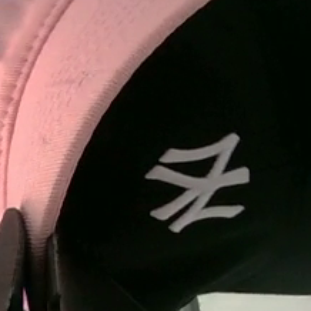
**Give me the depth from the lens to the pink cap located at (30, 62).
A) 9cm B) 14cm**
B

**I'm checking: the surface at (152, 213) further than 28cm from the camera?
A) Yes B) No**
B

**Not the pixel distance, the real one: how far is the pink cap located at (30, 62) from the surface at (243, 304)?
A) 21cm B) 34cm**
B

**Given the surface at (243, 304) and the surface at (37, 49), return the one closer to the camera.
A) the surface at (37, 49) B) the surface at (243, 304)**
A

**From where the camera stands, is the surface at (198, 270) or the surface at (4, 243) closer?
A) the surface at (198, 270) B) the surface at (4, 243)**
B

